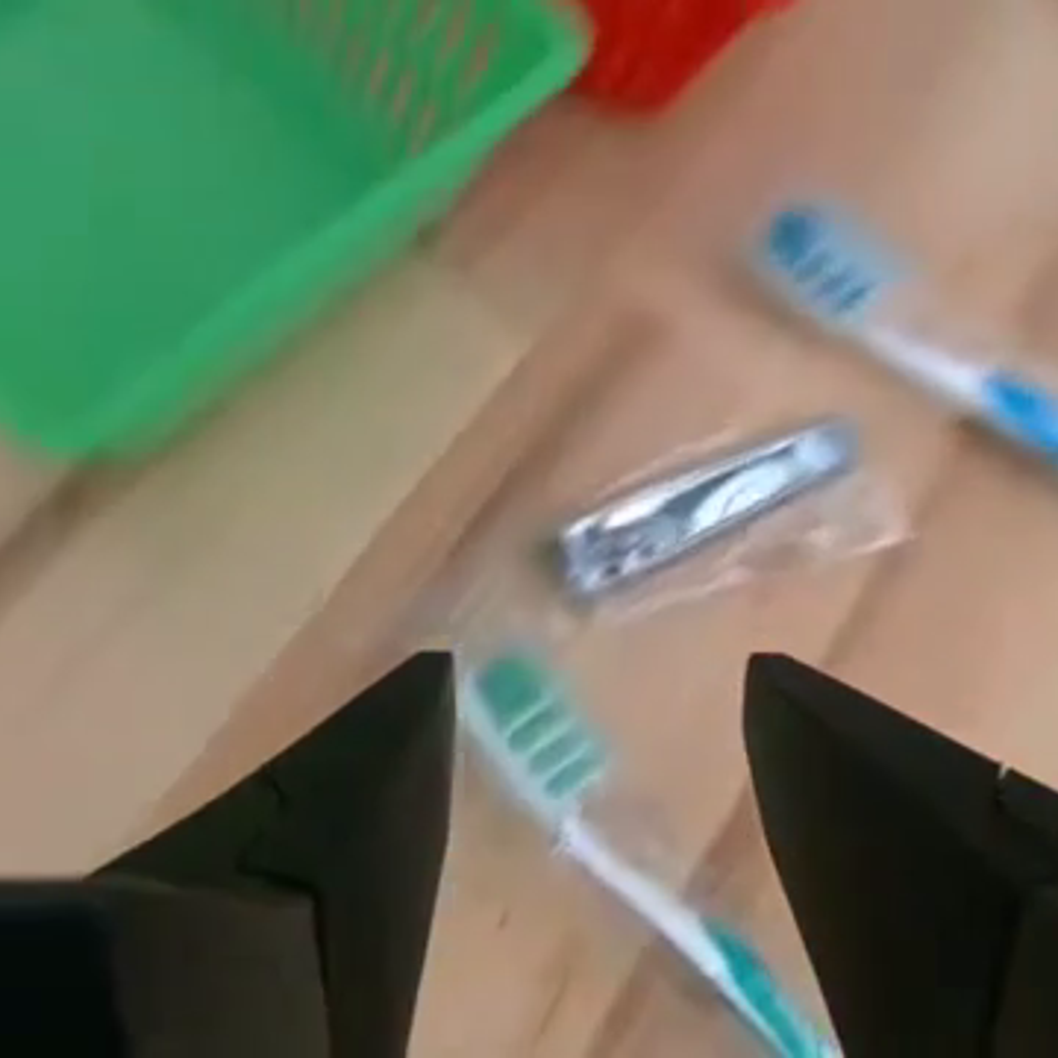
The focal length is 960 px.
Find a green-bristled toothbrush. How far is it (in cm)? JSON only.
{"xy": [536, 730], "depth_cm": 19.0}
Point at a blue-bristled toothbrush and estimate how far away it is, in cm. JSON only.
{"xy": [1015, 398], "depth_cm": 22.5}
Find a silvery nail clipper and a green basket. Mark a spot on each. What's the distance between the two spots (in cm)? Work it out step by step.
Silvery nail clipper: at (703, 506), depth ≈ 20.6 cm
Green basket: at (130, 204), depth ≈ 19.0 cm
Difference in the image plane ≈ 13.2 cm
Depth difference = 20.6 − 19.0 = 1.6 cm
Total distance = √(difference in the image plane² + depth difference²) = √(13.2² + 1.6²) = 13.3 cm
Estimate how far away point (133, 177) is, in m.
0.191
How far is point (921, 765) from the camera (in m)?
0.075
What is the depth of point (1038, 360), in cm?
23.6
